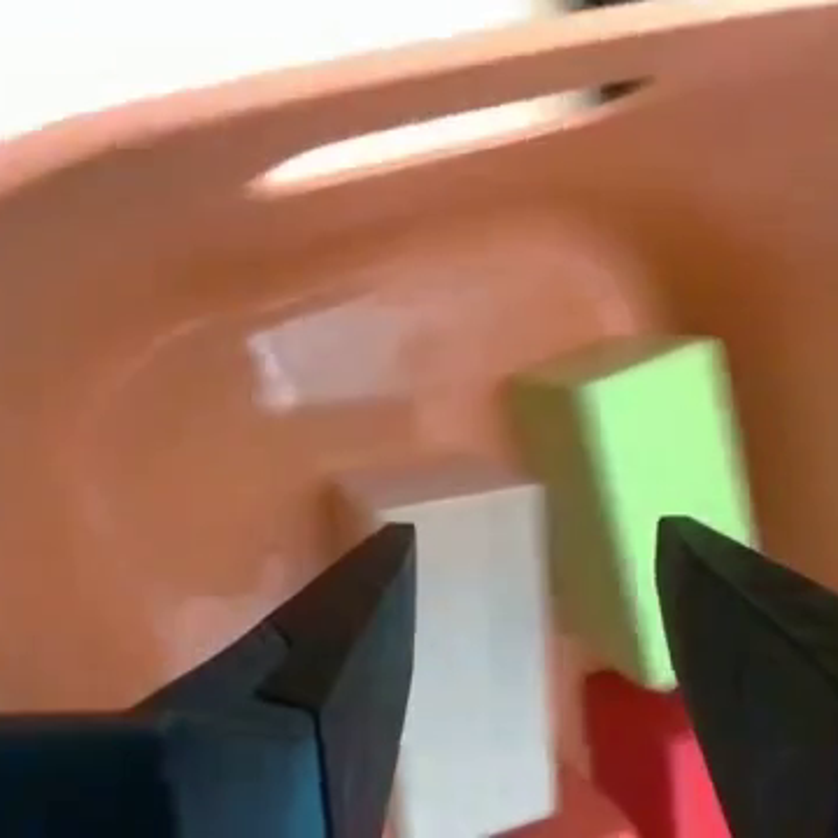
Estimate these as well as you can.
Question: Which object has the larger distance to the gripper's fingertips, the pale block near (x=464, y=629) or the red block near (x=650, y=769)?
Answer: red block

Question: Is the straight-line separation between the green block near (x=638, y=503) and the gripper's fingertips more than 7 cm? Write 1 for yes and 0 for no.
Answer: 0

